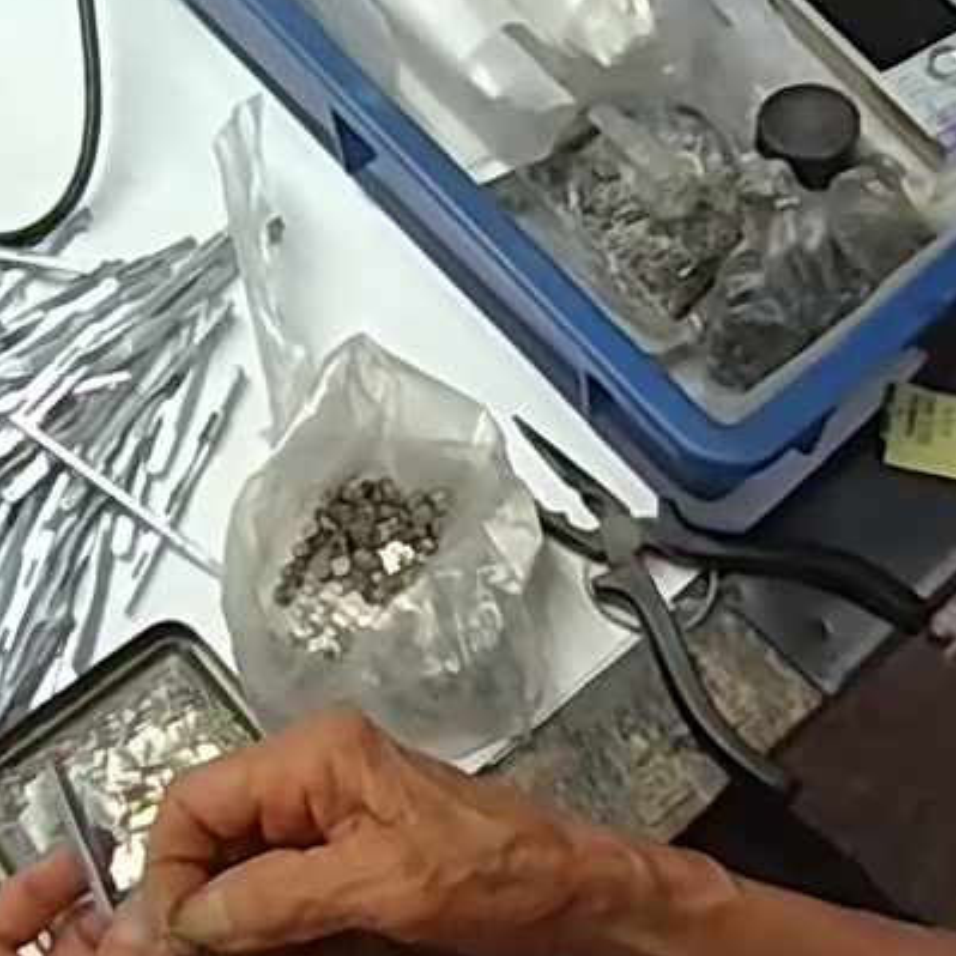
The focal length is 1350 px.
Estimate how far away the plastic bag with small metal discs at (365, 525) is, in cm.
44.0
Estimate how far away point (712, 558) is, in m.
0.45
